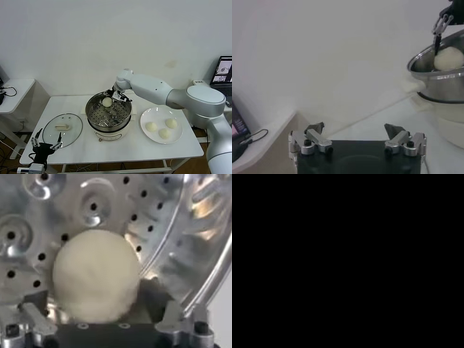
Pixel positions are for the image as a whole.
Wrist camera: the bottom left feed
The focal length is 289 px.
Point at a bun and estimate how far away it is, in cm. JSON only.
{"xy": [96, 278], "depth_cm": 23.3}
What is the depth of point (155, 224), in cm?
27.5
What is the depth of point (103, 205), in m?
0.24
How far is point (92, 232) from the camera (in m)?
0.24
